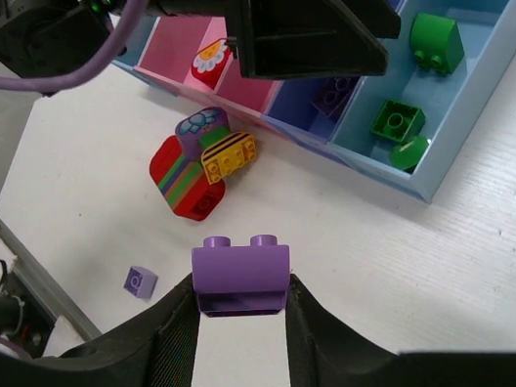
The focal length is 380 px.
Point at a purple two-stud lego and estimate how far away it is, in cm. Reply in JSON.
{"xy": [241, 275], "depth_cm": 12.5}
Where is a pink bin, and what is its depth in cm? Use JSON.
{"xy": [177, 54], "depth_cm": 49.9}
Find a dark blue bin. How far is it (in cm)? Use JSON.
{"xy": [293, 101], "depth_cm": 36.2}
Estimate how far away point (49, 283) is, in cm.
64.6
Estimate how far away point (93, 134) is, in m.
0.638
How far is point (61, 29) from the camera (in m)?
0.247
